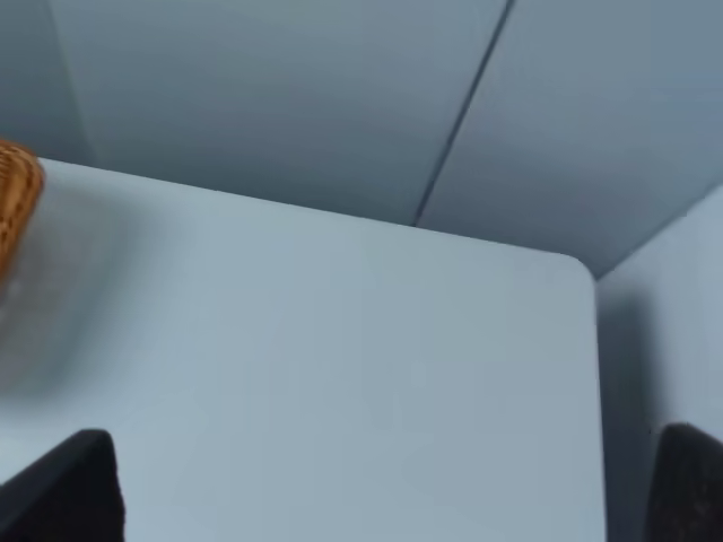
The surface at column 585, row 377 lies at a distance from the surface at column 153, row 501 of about 0.364 metres.
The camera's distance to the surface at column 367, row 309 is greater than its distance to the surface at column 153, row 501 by 0.099 metres.
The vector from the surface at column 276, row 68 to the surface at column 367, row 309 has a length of 0.223 metres.
